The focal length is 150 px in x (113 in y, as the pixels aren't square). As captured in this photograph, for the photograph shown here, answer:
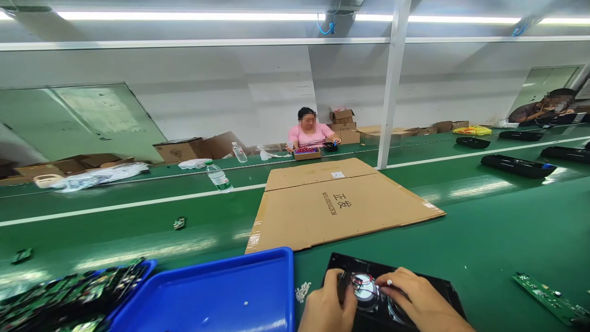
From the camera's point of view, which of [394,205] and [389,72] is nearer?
[394,205]

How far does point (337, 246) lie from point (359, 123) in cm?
314.7

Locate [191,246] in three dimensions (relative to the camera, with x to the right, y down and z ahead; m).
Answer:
(-0.320, 0.341, 0.554)

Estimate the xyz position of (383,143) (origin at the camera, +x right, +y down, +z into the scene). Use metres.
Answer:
(0.479, -0.162, 0.717)

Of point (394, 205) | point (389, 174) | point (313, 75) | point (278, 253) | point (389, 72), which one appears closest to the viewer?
point (278, 253)

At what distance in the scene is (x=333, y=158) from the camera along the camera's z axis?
121.3cm

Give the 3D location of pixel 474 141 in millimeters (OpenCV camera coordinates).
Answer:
(1424, -260, 908)

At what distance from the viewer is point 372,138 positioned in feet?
4.343

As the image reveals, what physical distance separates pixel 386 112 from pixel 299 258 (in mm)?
816

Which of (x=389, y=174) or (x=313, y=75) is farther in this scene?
(x=313, y=75)

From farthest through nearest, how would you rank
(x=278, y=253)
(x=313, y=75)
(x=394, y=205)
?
(x=313, y=75) → (x=394, y=205) → (x=278, y=253)

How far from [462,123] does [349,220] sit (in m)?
4.736

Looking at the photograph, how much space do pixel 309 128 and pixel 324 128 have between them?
0.628ft

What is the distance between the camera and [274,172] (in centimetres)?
97.2

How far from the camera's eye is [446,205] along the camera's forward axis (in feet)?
1.463

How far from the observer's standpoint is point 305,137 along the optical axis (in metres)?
1.565

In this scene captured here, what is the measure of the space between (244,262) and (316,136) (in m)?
1.410

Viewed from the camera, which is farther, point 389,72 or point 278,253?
point 389,72

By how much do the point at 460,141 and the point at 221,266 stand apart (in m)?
1.819

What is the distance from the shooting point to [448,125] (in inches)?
113.53

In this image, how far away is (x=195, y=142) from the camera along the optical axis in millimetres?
3407

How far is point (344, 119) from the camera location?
9.192 feet

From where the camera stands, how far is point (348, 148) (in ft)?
4.403
